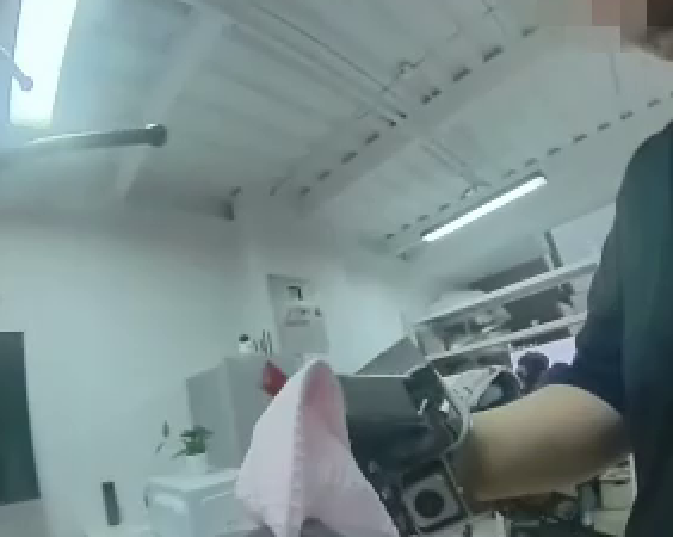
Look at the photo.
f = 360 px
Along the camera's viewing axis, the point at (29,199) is 1.69 meters out.
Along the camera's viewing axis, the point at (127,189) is 2.06 meters out.
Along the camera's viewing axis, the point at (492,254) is 4.36 meters out.
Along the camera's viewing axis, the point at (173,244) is 2.27 meters out.
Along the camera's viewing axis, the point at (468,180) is 3.18 meters out.
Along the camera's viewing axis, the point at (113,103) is 1.69 meters out.
